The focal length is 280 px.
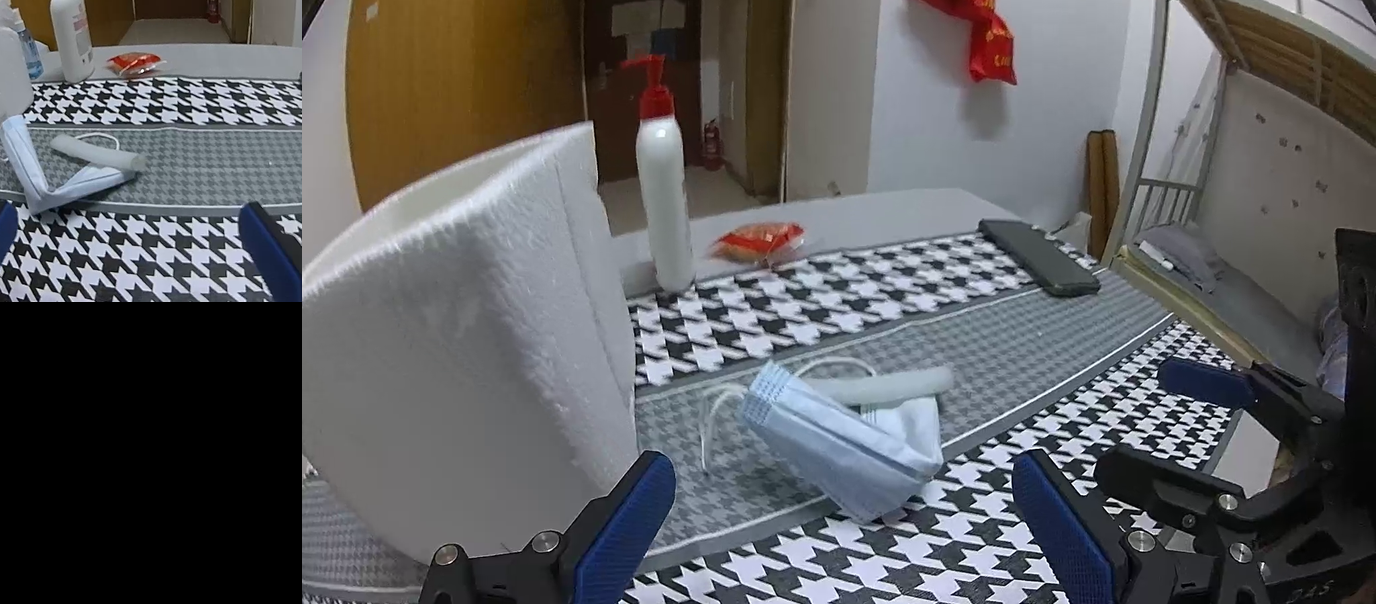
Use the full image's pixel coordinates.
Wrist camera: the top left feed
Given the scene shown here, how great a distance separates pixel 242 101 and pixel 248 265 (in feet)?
0.731

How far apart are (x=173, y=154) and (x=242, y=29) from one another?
2766mm

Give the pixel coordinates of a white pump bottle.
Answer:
(73,30)

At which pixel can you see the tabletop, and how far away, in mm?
[217,55], 460 mm

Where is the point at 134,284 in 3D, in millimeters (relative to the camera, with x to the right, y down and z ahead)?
(-9, 90, 170)

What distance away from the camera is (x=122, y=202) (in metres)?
0.228

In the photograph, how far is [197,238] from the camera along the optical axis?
19.5cm

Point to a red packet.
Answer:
[135,62]

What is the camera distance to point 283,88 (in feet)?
1.181

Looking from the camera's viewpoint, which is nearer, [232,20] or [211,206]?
[211,206]

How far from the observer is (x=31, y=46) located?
0.416 m

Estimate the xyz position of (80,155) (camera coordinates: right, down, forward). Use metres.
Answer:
(-0.068, 0.005, 0.261)

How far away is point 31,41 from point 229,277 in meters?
0.447

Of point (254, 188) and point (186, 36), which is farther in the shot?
point (186, 36)

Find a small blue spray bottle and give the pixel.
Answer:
(29, 51)

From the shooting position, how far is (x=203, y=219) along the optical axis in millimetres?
209

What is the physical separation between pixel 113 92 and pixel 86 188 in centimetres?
19.8

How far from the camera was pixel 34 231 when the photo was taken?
0.672ft

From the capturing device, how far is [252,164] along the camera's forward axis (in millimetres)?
250

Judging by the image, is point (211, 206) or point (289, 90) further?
point (289, 90)

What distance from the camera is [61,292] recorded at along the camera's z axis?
0.164 metres

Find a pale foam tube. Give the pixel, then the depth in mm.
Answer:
(97, 156), 250 mm
